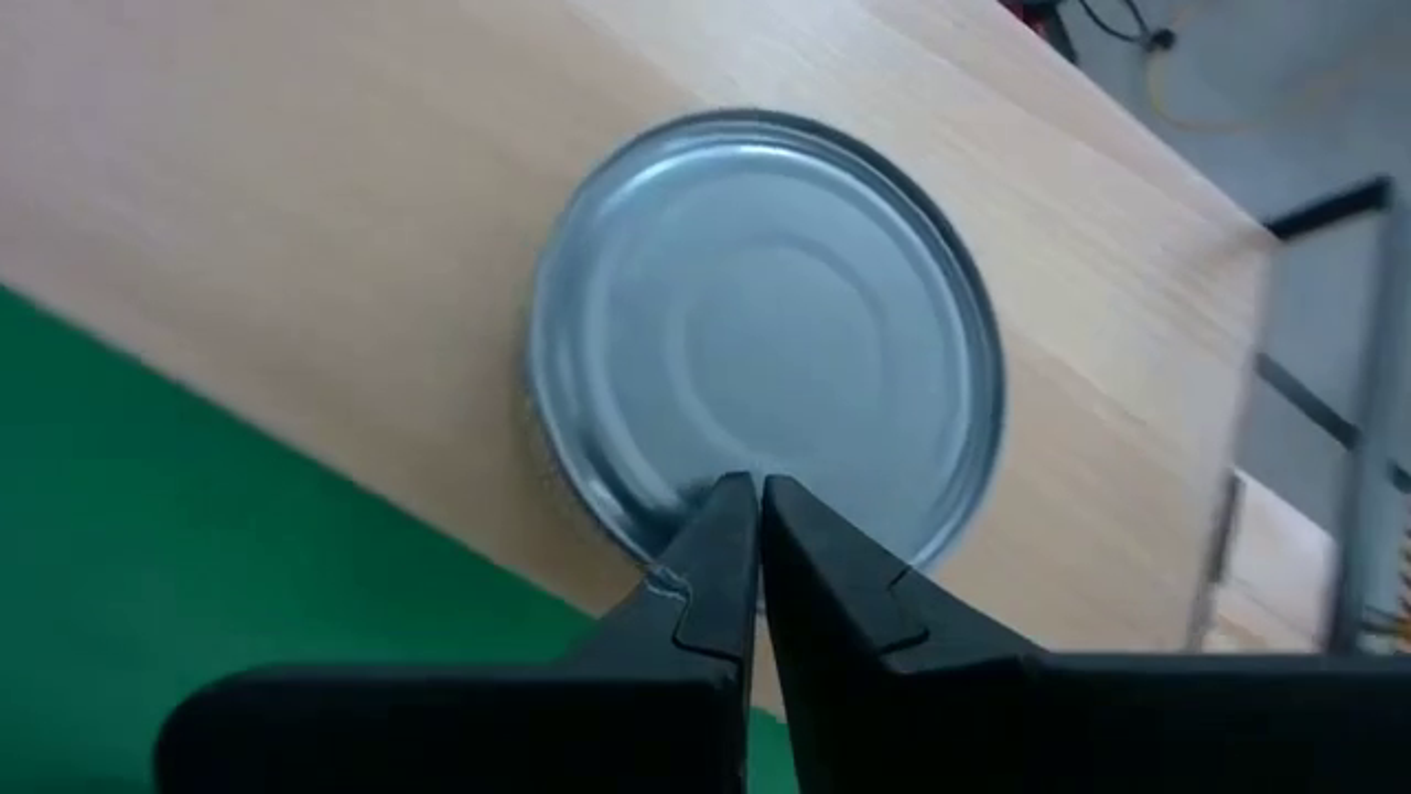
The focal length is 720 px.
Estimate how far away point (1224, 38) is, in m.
1.931
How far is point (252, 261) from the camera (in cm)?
12.2
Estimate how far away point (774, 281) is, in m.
0.131
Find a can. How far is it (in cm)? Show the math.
Location: (761, 342)
Opposite edges: (528, 333), (999, 341)
Apparent size = sqrt((999 - 528)^2 + (341 - 333)^2) = 471 px
Actual size: about 9.1 cm
Distance from the camera = focal length * actual size / apparent size = 720 * 9.1 / 471 = 13.9 cm
